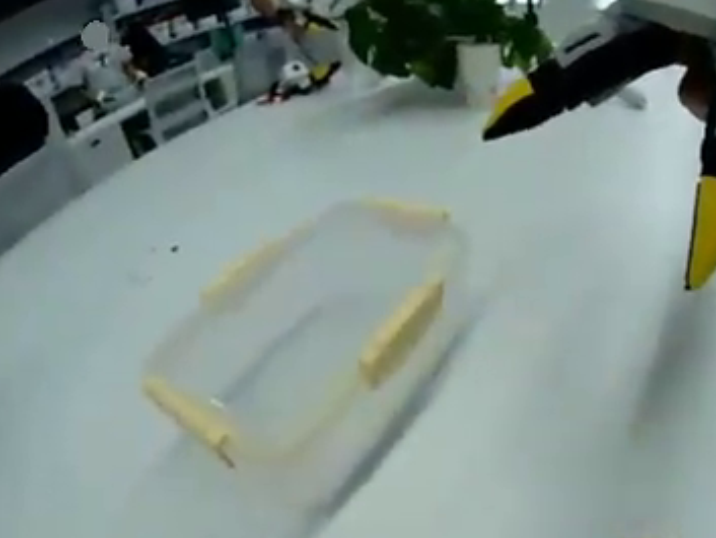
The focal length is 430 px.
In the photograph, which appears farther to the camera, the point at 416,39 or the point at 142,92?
the point at 142,92

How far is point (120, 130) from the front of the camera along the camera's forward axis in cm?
230.7

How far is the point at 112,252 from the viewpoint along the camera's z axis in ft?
1.625

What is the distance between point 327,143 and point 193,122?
2.397m

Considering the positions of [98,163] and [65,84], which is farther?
[65,84]

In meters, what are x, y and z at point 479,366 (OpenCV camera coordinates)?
(0.072, 0.056, 0.244)

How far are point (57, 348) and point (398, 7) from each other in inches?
26.19

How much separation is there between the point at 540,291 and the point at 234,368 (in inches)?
8.72

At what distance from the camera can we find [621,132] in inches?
21.74

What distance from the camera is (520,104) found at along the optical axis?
0.776ft

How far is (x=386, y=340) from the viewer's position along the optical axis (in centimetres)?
17.5

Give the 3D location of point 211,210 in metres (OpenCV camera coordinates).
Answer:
(-0.181, -0.078, 0.515)

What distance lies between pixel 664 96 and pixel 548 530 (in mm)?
1053

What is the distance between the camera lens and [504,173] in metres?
0.458

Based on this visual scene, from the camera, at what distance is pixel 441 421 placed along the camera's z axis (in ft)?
0.715

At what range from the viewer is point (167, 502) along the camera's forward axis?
0.201 metres

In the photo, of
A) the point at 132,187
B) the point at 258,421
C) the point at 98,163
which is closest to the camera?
the point at 258,421

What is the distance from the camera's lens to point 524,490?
6.90 inches

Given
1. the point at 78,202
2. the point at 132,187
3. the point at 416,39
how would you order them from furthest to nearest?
the point at 78,202, the point at 132,187, the point at 416,39

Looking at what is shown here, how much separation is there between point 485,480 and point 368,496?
0.059 m

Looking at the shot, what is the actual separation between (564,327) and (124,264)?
1.492 ft

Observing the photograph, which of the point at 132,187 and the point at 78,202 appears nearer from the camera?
the point at 132,187

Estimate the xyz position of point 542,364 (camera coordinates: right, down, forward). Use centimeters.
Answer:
(11.0, 5.4, 23.6)
